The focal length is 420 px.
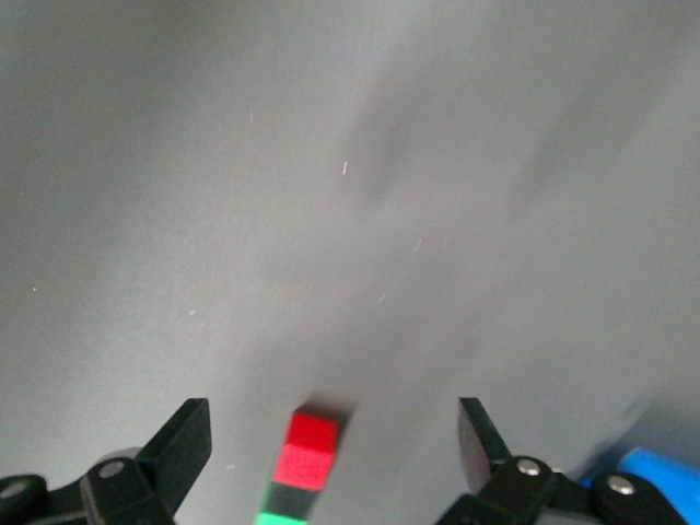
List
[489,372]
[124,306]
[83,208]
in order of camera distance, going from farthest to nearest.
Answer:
1. [489,372]
2. [124,306]
3. [83,208]

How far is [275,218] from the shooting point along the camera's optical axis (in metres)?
0.275

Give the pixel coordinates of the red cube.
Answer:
(308, 448)

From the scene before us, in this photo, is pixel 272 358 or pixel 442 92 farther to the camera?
pixel 272 358

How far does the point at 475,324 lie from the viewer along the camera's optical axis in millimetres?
302

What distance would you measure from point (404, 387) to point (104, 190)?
247 millimetres

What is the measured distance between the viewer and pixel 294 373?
31.4cm

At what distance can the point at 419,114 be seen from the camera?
254mm

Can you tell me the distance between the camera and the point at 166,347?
1.003ft

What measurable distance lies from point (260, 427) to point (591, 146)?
0.306m

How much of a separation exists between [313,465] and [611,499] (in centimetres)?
23.6

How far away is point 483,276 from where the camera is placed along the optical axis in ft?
0.950

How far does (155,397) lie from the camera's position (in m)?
0.320

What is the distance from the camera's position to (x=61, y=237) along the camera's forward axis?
0.278 metres

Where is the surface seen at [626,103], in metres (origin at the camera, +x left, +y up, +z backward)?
(-0.165, 0.097, -0.253)

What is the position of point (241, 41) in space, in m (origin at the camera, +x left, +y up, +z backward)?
(0.064, 0.128, -0.240)

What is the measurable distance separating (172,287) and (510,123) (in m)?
0.245

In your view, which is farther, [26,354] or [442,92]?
[26,354]
